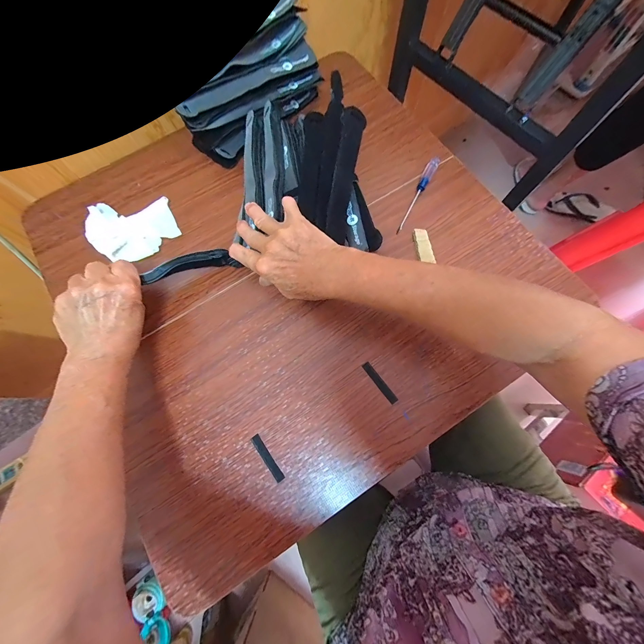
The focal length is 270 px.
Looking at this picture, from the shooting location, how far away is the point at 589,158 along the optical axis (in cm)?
74.3

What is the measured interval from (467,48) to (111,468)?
1.53 metres

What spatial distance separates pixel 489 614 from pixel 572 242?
36.51 inches

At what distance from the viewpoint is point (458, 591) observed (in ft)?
0.68

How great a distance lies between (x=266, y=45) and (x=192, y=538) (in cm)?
60.6

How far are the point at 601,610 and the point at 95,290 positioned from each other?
432 millimetres

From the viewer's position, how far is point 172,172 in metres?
0.41

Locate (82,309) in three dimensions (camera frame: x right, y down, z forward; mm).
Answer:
(-235, -12, 267)

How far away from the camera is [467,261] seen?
1.182ft

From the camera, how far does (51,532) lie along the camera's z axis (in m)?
0.18

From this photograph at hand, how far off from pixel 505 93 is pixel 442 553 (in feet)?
4.78

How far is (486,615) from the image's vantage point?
19.0 cm

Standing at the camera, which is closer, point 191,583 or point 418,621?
point 418,621

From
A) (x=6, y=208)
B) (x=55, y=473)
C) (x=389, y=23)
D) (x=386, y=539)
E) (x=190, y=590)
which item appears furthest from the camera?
(x=389, y=23)

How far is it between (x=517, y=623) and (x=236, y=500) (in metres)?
0.25

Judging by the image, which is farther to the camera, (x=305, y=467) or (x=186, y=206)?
(x=186, y=206)

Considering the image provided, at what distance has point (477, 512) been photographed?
0.915 ft

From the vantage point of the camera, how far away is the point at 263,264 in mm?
282

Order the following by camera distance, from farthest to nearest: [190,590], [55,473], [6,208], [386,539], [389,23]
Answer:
[389,23], [6,208], [386,539], [190,590], [55,473]

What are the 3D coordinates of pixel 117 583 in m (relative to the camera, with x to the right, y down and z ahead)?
(-0.139, 0.177, 0.184)

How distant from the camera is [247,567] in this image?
269mm

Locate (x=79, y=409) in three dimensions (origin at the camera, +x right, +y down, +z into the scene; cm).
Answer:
(-20.4, 7.4, 23.0)

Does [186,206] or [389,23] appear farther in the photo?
[389,23]
